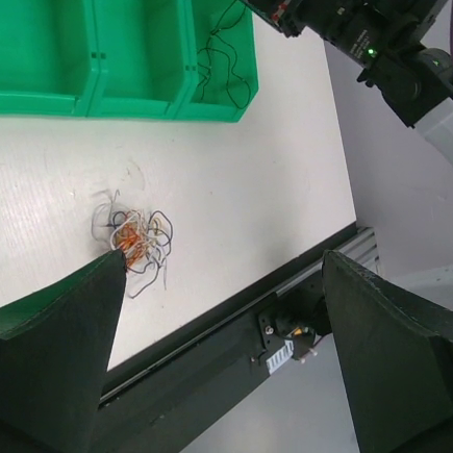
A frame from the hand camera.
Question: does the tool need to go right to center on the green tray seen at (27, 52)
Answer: No.

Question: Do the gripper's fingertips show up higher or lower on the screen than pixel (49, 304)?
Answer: Higher.

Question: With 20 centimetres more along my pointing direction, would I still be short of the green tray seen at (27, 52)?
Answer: Yes.

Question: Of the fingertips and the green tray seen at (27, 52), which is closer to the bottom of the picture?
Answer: The fingertips.

